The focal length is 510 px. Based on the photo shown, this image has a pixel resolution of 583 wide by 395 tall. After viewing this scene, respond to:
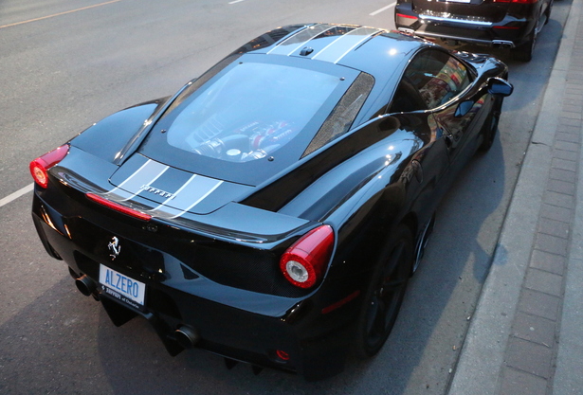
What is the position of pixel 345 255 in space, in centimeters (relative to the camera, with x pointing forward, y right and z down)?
(218, 23, 25)

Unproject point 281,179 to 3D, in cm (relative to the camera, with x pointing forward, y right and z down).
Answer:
(242, -5, -9)

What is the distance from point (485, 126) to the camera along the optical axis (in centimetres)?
455

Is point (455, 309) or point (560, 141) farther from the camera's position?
point (560, 141)

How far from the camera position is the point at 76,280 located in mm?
2570

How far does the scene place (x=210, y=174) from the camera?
8.16ft

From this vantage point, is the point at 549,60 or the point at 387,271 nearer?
the point at 387,271

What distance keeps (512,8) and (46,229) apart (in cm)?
656

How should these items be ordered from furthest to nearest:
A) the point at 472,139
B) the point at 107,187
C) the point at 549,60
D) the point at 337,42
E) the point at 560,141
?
the point at 549,60 > the point at 560,141 > the point at 472,139 > the point at 337,42 > the point at 107,187

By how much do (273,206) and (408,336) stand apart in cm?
125

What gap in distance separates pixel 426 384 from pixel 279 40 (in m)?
2.40

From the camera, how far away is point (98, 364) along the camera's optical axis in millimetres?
2702

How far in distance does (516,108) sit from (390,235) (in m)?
4.42

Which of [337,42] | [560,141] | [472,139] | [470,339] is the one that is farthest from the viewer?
[560,141]

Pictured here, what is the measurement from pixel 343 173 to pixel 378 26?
788 centimetres

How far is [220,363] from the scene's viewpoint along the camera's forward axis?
2704mm

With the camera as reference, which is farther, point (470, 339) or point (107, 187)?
point (470, 339)

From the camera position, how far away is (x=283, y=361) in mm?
2215

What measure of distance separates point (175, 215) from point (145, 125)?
40.7 inches

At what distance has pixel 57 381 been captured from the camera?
2599mm

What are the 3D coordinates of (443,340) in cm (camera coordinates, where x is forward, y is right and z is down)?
(289, 87, 82)

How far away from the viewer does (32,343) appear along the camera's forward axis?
111 inches

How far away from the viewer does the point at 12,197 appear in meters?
4.22
